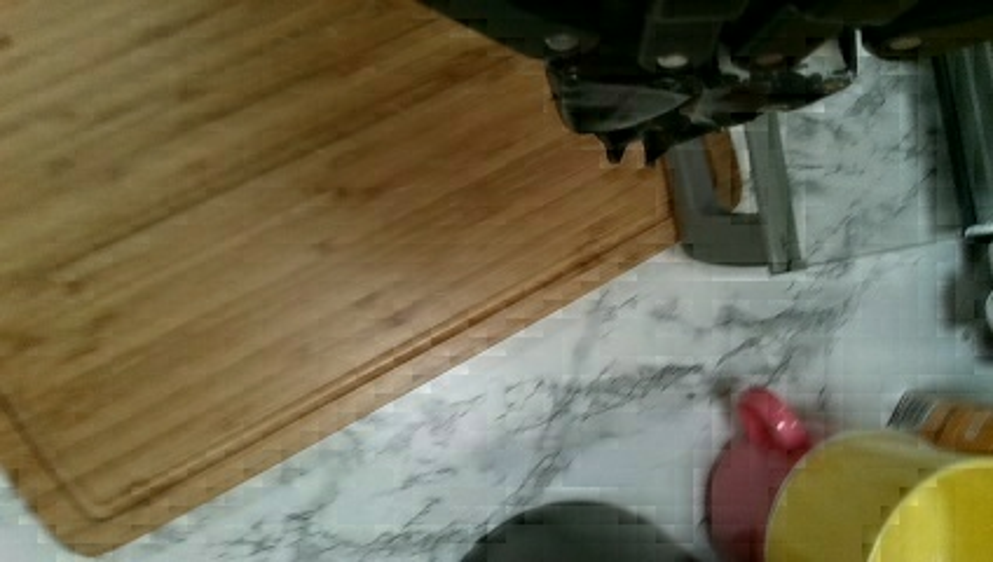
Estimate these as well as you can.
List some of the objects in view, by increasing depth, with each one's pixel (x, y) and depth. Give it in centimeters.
- yellow cup: [879, 495], 27.3 cm
- wooden cutting board: [233, 232], 36.8 cm
- red mug: [743, 483], 37.7 cm
- orange bottle: [963, 427], 38.3 cm

